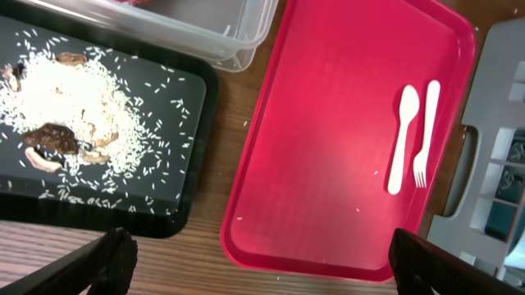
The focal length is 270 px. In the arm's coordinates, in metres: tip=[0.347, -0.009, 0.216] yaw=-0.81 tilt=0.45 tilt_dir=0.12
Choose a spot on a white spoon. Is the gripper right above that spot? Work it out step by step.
White spoon: at (408, 107)
Where the gripper would land: (208, 157)
Offset right in the image ≈ 0.279 m
Offset up in the image ≈ 0.064 m
Image right, in the arm's axes = (cos(yaw), sin(yaw)) = (cos(-0.81), sin(-0.81)) = (0.689, -0.724)
Image up, in the arm's axes = (-sin(yaw), cos(yaw)) = (0.724, 0.689)
Move = offset right * image right + offset up * image up = 0.279 * (0.689, -0.724) + 0.064 * (0.724, 0.689) = (0.239, -0.158) m
Goal = tip + move = (0.347, -0.009) + (0.239, -0.158) = (0.586, -0.167) m
Distance to move = sqrt(0.239^2 + (-0.158)^2) = 0.287 m
Lined up (within 0.02 m)? 0.287 >= 0.02, so no
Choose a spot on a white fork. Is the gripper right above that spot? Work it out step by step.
White fork: at (435, 87)
Where the gripper would land: (208, 157)
Offset right in the image ≈ 0.324 m
Offset up in the image ≈ 0.094 m
Image right, in the arm's axes = (cos(yaw), sin(yaw)) = (cos(-0.81), sin(-0.81)) = (0.689, -0.724)
Image up, in the arm's axes = (-sin(yaw), cos(yaw)) = (0.724, 0.689)
Move = offset right * image right + offset up * image up = 0.324 * (0.689, -0.724) + 0.094 * (0.724, 0.689) = (0.291, -0.170) m
Goal = tip + move = (0.347, -0.009) + (0.291, -0.170) = (0.638, -0.179) m
Distance to move = sqrt(0.291^2 + (-0.170)^2) = 0.337 m
Lined up (within 0.02 m)? 0.337 >= 0.02, so no
